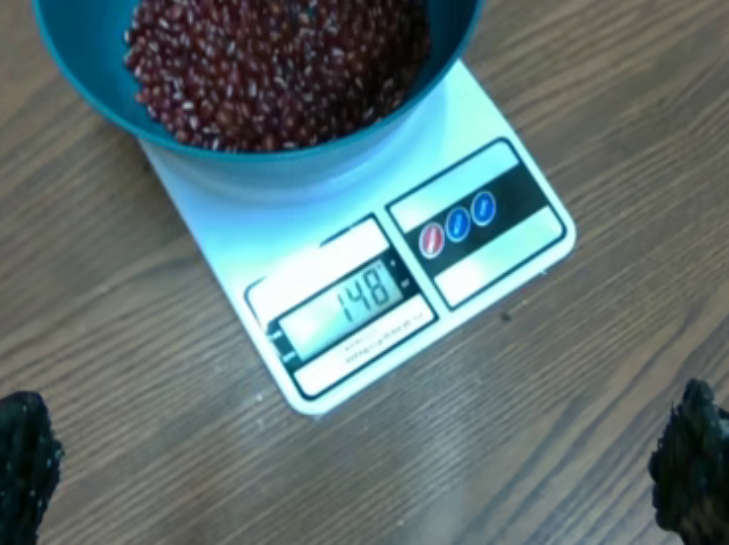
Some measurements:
1. How far away along the pointing direction is the display from the gripper fingertips? Roughly is fine. Say it as you would aloud.
one hundred sixty-four millimetres
2. How much space is there between your fingertips and the white kitchen scale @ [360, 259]? Roughly is fine. Say it as you would aloud.
one hundred ninety-one millimetres
3. Exercise: find the lateral displacement from the fingertips to the display. Roughly is fine. Say it as you would aloud.
six millimetres to the left
